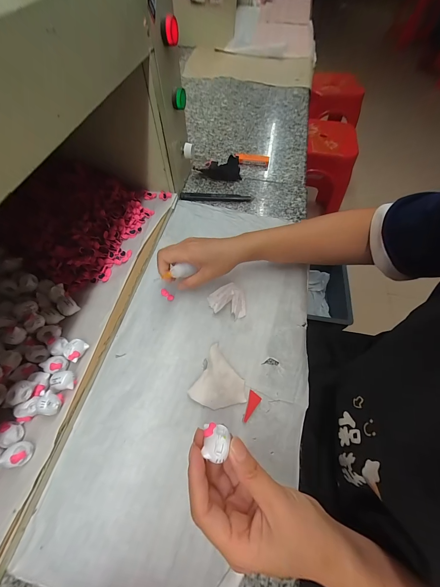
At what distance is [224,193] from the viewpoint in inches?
19.14

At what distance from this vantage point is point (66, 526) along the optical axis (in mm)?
230

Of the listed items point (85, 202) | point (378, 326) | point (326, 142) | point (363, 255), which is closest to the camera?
point (363, 255)

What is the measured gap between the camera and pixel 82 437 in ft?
0.887

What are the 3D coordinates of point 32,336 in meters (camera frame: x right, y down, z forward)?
(-0.235, 0.054, 0.303)

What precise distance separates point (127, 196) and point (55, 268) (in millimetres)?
175

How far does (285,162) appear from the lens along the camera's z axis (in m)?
0.564

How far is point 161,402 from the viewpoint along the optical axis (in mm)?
288

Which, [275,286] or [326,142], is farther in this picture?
[326,142]

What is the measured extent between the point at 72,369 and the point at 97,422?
2.71 inches

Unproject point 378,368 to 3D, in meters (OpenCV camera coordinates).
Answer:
(0.170, 0.080, 0.258)

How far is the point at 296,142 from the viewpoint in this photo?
612 millimetres

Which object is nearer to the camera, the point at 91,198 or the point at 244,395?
the point at 244,395

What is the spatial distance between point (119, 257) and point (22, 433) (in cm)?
24.5

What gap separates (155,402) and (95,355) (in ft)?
0.310

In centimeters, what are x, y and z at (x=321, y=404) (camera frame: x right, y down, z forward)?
(15.3, 16.6, 36.3)

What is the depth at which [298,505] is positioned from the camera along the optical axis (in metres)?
0.170

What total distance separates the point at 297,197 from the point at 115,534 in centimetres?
55.9

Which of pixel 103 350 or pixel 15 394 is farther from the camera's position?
pixel 103 350

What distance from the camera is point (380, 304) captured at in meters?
0.829

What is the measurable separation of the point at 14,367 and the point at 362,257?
0.476 metres

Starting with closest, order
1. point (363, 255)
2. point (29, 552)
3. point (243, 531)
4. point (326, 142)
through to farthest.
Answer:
point (243, 531) < point (29, 552) < point (363, 255) < point (326, 142)

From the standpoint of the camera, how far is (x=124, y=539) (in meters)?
0.225
